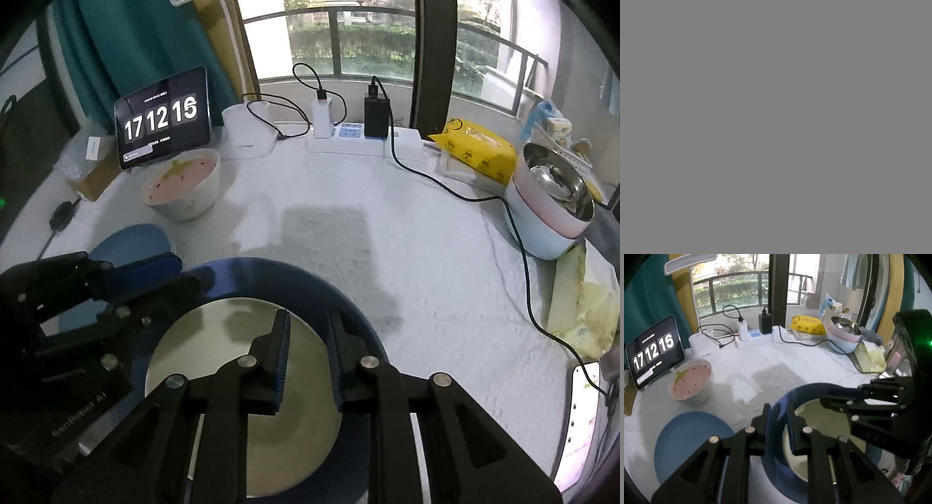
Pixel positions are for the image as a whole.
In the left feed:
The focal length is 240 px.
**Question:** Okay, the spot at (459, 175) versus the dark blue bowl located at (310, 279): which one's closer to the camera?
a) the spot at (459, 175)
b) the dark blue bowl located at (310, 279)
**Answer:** b) the dark blue bowl located at (310, 279)

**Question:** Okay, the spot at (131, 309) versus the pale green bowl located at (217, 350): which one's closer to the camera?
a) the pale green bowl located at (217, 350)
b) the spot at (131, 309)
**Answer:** b) the spot at (131, 309)

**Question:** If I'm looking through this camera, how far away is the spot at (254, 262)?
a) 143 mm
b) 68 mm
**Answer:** a) 143 mm

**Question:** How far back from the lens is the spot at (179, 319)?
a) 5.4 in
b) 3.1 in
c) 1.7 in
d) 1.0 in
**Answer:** a) 5.4 in

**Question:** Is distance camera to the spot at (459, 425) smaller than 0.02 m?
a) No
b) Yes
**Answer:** a) No

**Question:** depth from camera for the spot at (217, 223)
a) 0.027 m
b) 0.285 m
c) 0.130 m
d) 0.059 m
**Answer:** b) 0.285 m

